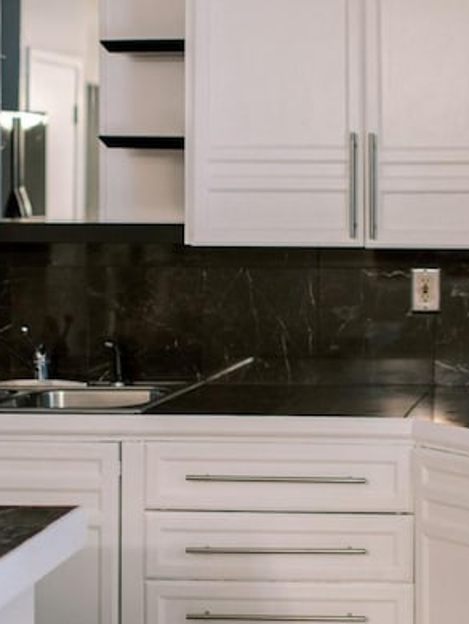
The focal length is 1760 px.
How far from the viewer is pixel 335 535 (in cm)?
400

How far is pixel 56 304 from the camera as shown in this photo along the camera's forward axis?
15.9ft

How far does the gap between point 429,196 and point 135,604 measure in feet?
4.13

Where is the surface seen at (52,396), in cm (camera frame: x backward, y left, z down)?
(-469, 49, 22)

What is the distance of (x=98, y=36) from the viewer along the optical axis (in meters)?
4.74

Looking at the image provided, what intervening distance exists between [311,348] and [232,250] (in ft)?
1.11

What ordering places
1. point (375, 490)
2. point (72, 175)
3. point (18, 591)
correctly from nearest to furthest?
point (18, 591)
point (375, 490)
point (72, 175)

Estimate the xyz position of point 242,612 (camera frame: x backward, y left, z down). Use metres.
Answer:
(-4.03, -0.02, 0.69)

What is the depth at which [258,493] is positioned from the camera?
13.2 ft

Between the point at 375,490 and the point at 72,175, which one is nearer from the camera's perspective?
the point at 375,490

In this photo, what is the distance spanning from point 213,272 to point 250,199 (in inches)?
15.4

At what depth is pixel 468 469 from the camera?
3.76 m

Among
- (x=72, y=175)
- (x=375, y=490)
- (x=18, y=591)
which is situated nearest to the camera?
(x=18, y=591)

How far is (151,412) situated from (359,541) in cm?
56

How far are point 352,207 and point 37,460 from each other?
103 cm

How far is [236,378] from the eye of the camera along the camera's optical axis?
4.74 m

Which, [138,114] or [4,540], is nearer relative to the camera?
[4,540]

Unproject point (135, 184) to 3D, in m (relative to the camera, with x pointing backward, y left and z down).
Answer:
(-4.71, 0.26, -0.34)

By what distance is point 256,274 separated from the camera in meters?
4.78

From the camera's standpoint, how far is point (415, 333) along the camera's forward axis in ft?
15.6

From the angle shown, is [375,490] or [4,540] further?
[375,490]

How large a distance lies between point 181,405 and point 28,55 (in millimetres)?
1156

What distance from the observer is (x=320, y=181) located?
14.6 feet
